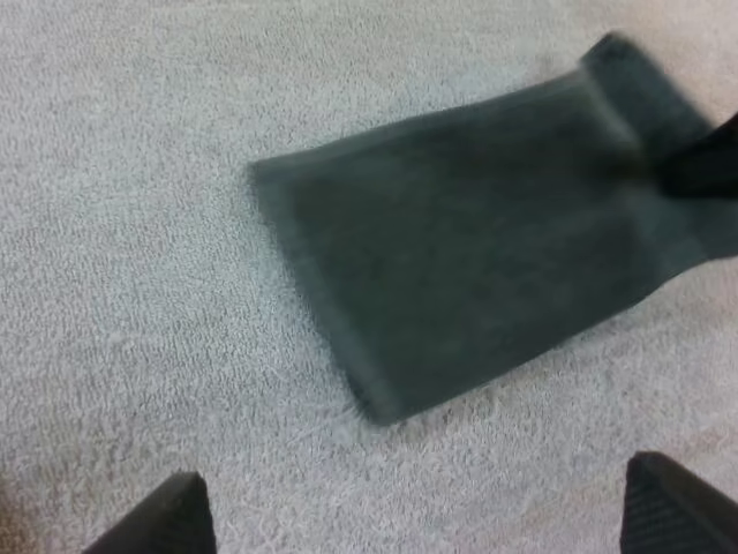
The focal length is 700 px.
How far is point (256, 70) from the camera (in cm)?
36.1
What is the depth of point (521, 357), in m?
0.379
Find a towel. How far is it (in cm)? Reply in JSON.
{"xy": [461, 255], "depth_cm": 34.6}
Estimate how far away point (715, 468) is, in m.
0.435
